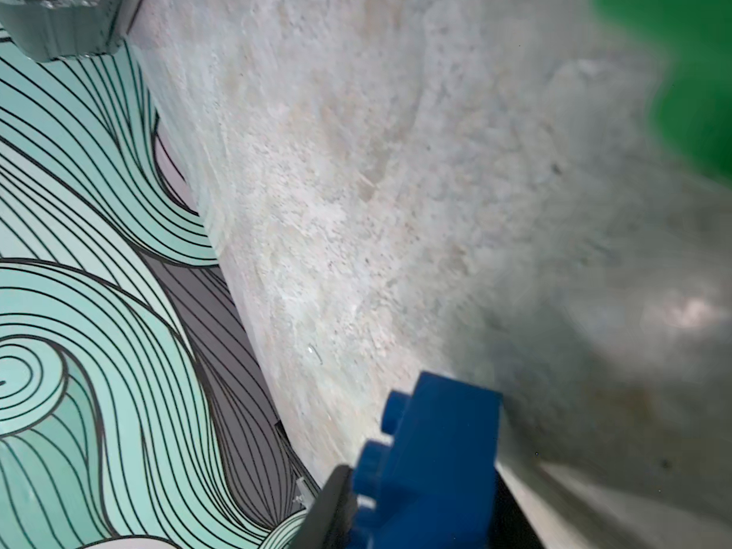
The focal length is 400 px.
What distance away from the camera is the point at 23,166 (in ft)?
1.20

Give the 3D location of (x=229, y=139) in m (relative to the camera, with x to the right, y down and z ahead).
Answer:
(-0.067, -0.063, 0.204)

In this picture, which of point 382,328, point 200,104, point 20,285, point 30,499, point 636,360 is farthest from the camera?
point 30,499

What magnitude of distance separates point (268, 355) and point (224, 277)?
0.338 feet

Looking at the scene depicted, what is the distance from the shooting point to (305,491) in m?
0.47

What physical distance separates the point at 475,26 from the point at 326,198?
82mm

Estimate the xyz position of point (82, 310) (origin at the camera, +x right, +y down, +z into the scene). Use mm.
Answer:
(-254, 29, 395)

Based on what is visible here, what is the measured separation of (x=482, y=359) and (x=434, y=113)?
0.05m

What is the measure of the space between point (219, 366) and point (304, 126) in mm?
377

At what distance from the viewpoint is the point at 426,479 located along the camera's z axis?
75mm

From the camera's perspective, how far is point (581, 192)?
5.3cm

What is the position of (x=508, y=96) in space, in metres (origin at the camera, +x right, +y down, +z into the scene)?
(0.022, -0.026, 0.057)

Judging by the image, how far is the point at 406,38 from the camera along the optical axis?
72 millimetres

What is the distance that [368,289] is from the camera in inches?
5.21

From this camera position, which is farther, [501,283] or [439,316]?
[439,316]

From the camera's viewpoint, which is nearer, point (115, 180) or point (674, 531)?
point (674, 531)

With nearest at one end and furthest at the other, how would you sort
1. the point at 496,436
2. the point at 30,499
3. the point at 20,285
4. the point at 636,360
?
the point at 636,360, the point at 496,436, the point at 20,285, the point at 30,499

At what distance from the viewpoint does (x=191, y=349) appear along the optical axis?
1.437 feet

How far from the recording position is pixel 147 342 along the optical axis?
0.42 meters

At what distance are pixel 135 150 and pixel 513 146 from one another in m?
0.42

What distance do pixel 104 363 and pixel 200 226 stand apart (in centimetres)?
14.7

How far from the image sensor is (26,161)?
0.37 meters

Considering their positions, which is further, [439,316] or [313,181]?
[313,181]
